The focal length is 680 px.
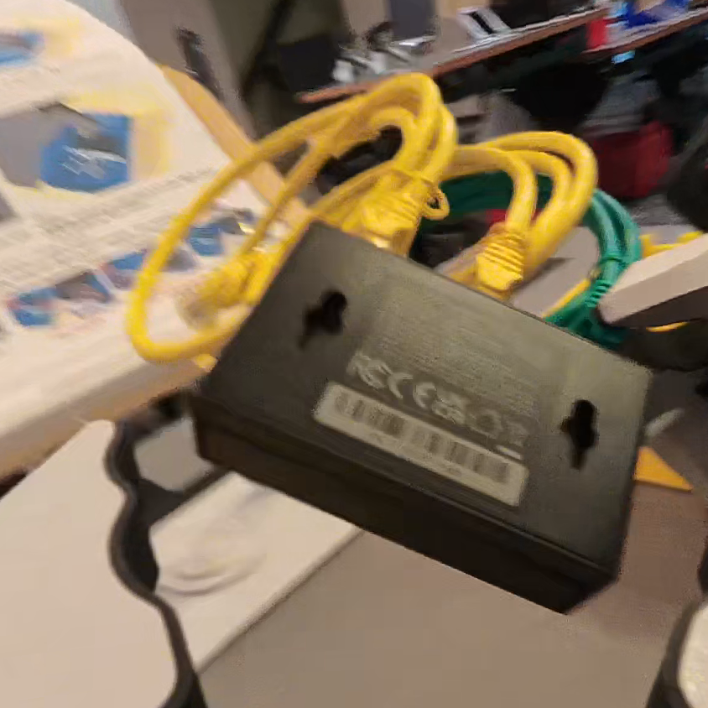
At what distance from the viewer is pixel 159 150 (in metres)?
0.51

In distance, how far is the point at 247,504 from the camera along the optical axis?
0.55 metres

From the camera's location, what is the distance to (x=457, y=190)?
230 millimetres

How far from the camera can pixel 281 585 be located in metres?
0.45

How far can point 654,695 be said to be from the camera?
0.07 m

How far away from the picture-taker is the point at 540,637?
0.34m

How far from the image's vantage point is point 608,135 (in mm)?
3509
